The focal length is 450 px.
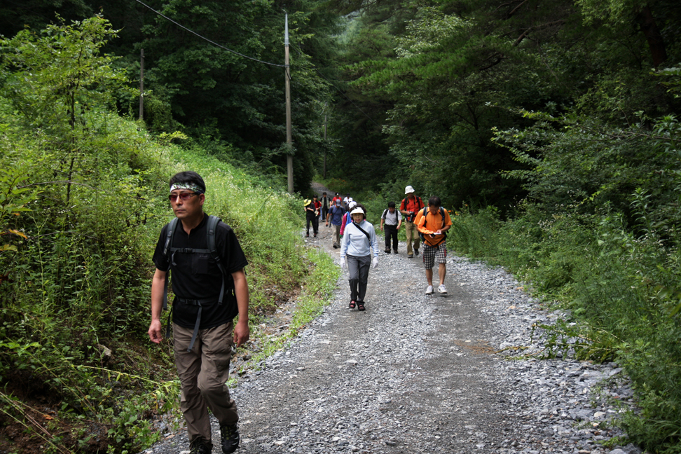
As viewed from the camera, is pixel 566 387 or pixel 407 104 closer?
pixel 566 387

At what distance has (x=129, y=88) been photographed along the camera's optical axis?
6.89 meters

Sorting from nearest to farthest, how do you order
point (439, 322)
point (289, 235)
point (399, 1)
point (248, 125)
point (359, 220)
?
point (439, 322) < point (359, 220) < point (289, 235) < point (399, 1) < point (248, 125)

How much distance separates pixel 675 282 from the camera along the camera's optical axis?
400 cm

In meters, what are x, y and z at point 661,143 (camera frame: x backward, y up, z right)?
(-4.25, 0.79, 3.05)

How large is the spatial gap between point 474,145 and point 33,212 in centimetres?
1540

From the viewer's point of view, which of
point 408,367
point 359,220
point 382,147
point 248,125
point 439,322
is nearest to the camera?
point 408,367

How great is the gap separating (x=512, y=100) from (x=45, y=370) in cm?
1514

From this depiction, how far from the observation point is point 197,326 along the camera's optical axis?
141 inches

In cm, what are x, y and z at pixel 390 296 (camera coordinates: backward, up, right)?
(-998, -156, 112)

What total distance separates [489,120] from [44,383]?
1585cm

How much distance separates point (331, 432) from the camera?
4152 mm

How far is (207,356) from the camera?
3568 millimetres

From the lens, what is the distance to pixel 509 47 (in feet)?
41.9

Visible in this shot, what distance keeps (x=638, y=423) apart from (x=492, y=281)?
24.7 feet

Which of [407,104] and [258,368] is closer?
[258,368]

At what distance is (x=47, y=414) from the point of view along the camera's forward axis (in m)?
4.09

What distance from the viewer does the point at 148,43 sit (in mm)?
23359

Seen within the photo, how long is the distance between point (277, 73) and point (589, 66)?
2111cm

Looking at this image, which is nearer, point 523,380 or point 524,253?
point 523,380

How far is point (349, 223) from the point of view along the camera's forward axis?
941 cm

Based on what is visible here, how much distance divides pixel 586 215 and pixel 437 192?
10.7m

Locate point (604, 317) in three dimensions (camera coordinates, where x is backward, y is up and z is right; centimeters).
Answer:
(-574, -117, 340)
